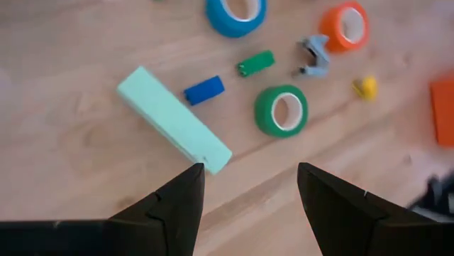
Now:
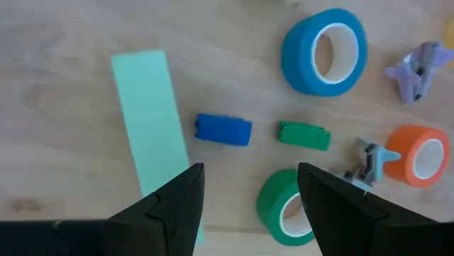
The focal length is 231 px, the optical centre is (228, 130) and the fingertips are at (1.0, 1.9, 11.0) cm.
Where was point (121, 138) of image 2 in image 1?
[152, 135]
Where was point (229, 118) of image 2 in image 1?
[202, 82]
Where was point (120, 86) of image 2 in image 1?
[134, 98]
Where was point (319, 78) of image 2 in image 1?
[242, 21]
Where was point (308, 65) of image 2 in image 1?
[229, 18]
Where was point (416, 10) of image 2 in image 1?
out of view
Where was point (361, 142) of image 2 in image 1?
[299, 43]
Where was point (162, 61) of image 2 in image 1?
[146, 71]
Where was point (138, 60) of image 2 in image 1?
[134, 78]
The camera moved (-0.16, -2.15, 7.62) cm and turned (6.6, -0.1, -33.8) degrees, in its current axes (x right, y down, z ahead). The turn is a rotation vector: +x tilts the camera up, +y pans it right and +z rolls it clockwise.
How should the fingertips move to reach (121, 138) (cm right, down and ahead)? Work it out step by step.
In image 1: (152, 135)
Lens distortion: small
With the camera's turn undone = (152, 135) rotated by (-6.6, 0.1, 33.8) degrees = (155, 117)
Shift in x = 155 - 121 = 34 px
Pixels from centre = 155 - 228 = -73 px
Depth = (focal length * move right - pixels from centre * move ahead) / shift = (231 * (-0.16) - (-73) * 7.62) / 34 = (-36.96 - (-556.26)) / 34 = 519.3 / 34 = 15.3 cm
Right of the camera = (x - centre x) * depth / focal length = (121 - 228) * 15.3 / 231 = -7.1 cm
Down from the camera = (y - centre y) * depth / focal length = (138 - 130) * 15.3 / 231 = 0.5 cm
Offset = (right, down, depth) - fingertips = (-7.1, 0.5, 15.3) - (1.0, 1.9, 11.0) = (-8.1, -1.4, 4.3) cm
If I closed now, would that point be between the fingertips? no
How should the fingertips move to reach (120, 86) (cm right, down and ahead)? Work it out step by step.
In image 1: (134, 98)
Lens distortion: small
With the camera's turn undone = (134, 98) rotated by (-6.6, 0.1, 33.8) degrees = (162, 78)
Shift in x = 162 - 120 = 42 px
Pixels from centre = 162 - 228 = -66 px
Depth = (focal length * move right - pixels from centre * move ahead) / shift = (231 * (-0.16) - (-66) * 7.62) / 42 = (-36.96 - (-502.92)) / 42 = 465.96 / 42 = 11.1 cm
Right of the camera = (x - centre x) * depth / focal length = (120 - 228) * 11.1 / 231 = -5.2 cm
Down from the camera = (y - centre y) * depth / focal length = (86 - 130) * 11.1 / 231 = -2.1 cm
Offset = (right, down, depth) - fingertips = (-5.2, -2.1, 11.1) - (1.0, 1.9, 11.0) = (-6.2, -4.0, 0.1) cm
If I closed now, would that point be between the fingertips? no
